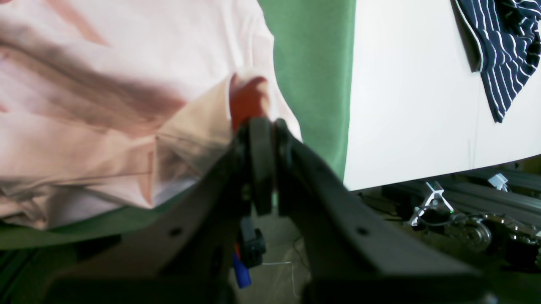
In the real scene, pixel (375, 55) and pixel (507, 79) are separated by 35 centimeters, point to point.
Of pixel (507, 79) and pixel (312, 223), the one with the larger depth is pixel (507, 79).
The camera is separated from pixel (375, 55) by 30 centimeters.
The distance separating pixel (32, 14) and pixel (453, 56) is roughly 51 centimeters.
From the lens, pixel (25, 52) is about 17 centimeters away.
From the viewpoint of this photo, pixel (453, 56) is 37 centimeters away.
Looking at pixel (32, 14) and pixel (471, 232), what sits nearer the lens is pixel (32, 14).
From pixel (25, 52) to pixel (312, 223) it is 24 centimeters.
